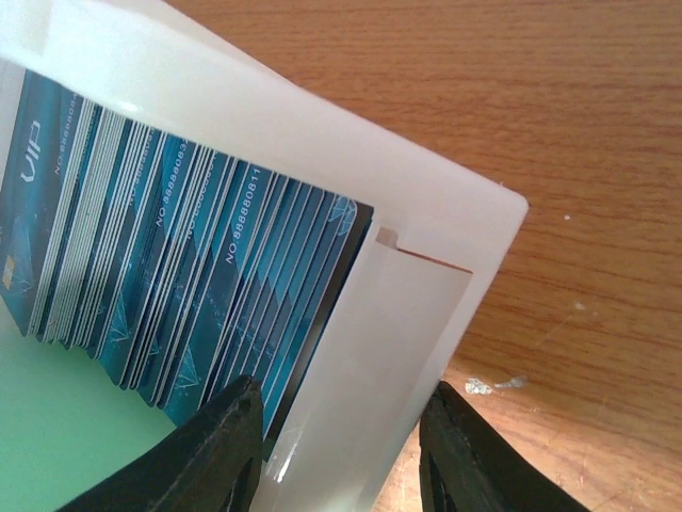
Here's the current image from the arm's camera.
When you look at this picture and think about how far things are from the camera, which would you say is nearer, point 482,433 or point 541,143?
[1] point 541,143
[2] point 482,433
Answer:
[2]
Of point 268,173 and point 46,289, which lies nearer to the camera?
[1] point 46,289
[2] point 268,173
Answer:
[2]
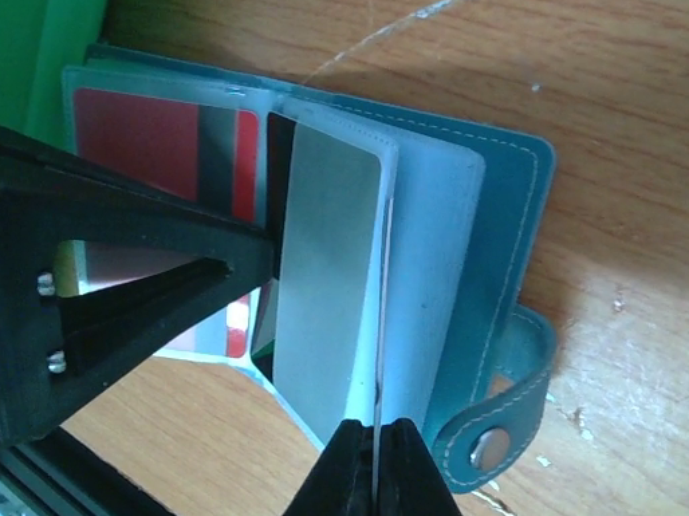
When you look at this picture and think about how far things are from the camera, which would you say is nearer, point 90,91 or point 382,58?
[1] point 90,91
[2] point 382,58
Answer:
[2]
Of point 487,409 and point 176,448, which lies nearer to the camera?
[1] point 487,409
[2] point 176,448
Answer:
[1]
